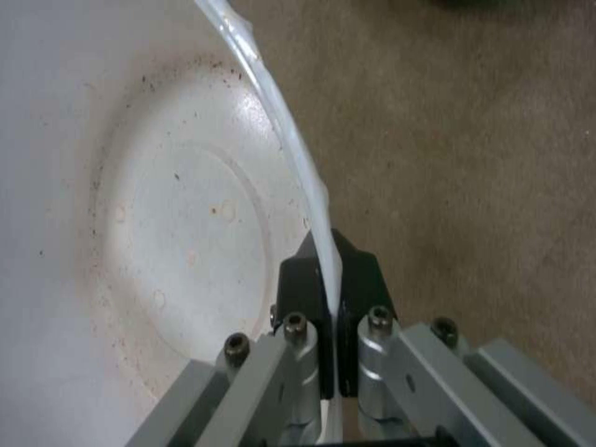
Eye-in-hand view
Query: If you measured straight from the point at (540, 141) to the point at (443, 45) with a ruler, what would you get in meters?
Result: Looks like 0.222 meters.
Query: In this photo, does the point at (467, 110) lie less than 0.76 meters from the point the shot was taken from? (yes/no)
Result: yes
Query: For this image, is the point at (523, 124) less than 0.3 meters away from the camera? (yes/no)
Result: no
Query: Camera-to-point at (443, 45) range in meters?
Result: Roughly 0.590 meters from the viewpoint.
Query: depth of the point at (540, 141)
Use meters.
Result: I'd estimate 0.547 meters.
Query: From where this photo was taken, how far away is the point at (495, 59) in meters?
Result: That's 0.563 meters.
Query: The point at (563, 184) from the point at (523, 124), distance in meters?
Result: Somewhere around 0.104 meters.
Query: Quick sanity check: the point at (563, 184) more than 1 meter out from the camera? (yes/no)
Result: no
